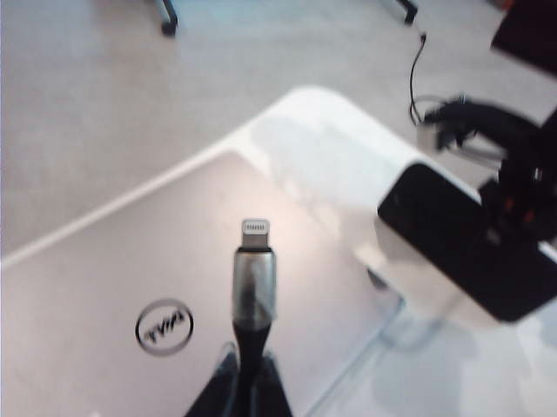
The z-distance from the camera to the surface at (380, 148) is 0.479 m.
As far as I can tell, the surface at (486, 329) is 0.355 m from the camera.
Of the surface at (348, 281) and the surface at (359, 57), the shallower in depth is the surface at (348, 281).
The surface at (383, 376) is at a depth of 0.312 m.
The surface at (483, 69) lies at roughly 1.980 m from the camera.
Taking depth into account, the surface at (380, 148) and the surface at (483, 69) are 1.845 m apart.
Relative to the camera, the surface at (458, 298) sits at a depth of 0.369 m.
